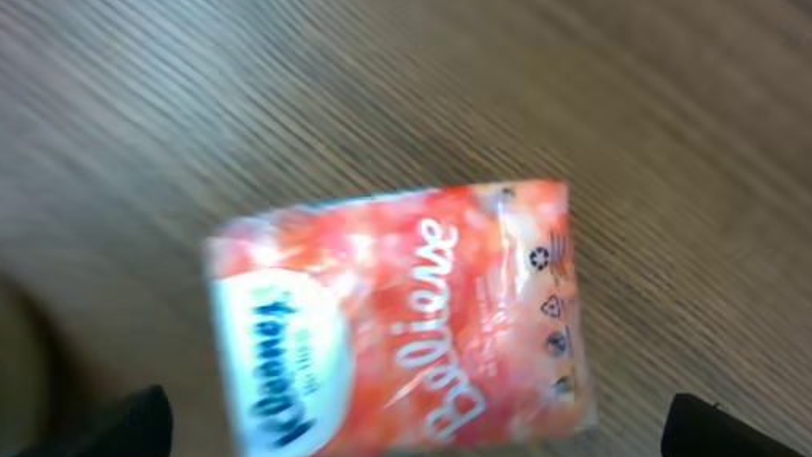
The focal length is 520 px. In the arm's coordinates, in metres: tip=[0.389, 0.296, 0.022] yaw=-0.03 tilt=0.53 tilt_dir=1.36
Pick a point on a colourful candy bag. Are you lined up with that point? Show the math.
Colourful candy bag: at (395, 299)
Spot straight below the gripper: (414, 414)
Gap right in the picture ≈ -0.004 m
Gap up in the picture ≈ 0.021 m
Picture right, in the arm's axes = (cos(yaw), sin(yaw)) = (cos(-0.03), sin(-0.03)) = (1.000, -0.030)
Picture up, in the arm's axes = (-sin(yaw), cos(yaw)) = (0.030, 1.000)
Move = gap right × picture right + gap up × picture up = -0.004 × (1.000, -0.030) + 0.021 × (0.030, 1.000) = (-0.003, 0.021) m
New position = tip + move = (0.389, 0.296) + (-0.003, 0.021) = (0.386, 0.317) m
Distance to move = √((-0.003)² + 0.021²) = 0.021 m
Lined up (within 0.02 m)? 0.021 ≥ 0.02, so no
